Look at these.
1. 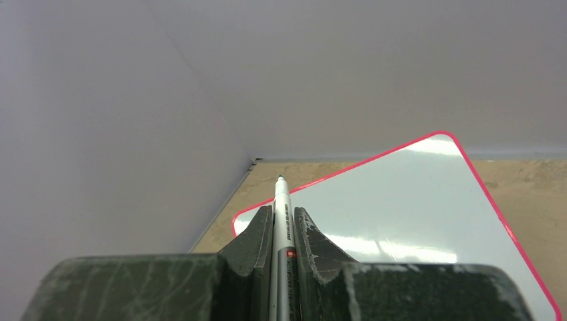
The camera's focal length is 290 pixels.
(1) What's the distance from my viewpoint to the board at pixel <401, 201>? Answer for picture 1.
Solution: I'd say 0.459 metres.
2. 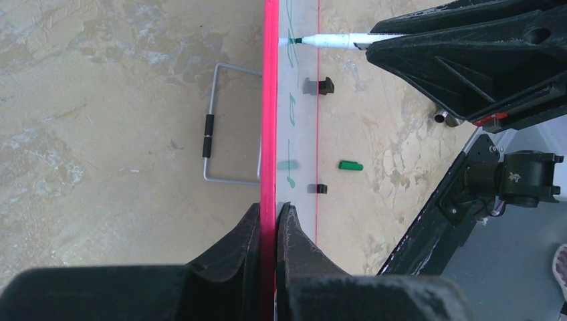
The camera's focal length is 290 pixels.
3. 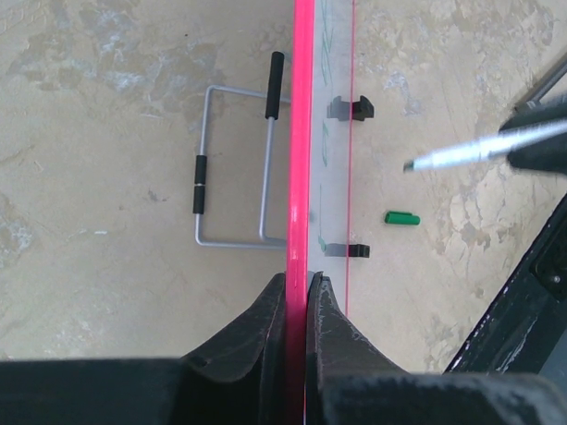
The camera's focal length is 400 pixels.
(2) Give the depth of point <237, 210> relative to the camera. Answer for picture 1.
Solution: That's 0.895 metres.
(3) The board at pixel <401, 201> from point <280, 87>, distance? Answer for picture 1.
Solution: Best guess: 0.469 metres.
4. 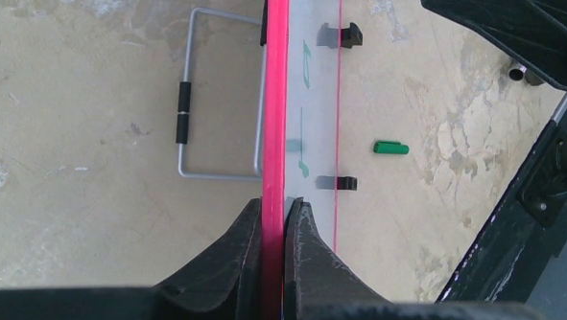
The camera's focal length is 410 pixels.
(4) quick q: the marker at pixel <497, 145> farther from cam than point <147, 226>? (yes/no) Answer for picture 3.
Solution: No.
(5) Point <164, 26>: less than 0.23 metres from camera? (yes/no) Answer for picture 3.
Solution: No.
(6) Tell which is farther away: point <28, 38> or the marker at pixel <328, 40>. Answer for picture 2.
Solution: Point <28, 38> lies farther out.
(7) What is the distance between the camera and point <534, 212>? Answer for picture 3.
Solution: I'd say 0.502 metres.
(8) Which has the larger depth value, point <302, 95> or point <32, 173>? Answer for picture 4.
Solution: I'd go with point <32, 173>.
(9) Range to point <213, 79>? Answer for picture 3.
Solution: Around 0.394 metres.
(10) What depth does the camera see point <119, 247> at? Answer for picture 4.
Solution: Roughly 0.352 metres.
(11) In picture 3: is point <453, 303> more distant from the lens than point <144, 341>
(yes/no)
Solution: Yes.
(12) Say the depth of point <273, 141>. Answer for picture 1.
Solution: 0.971 metres, roughly.
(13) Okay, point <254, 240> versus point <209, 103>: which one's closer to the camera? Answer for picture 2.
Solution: Going with point <254, 240>.
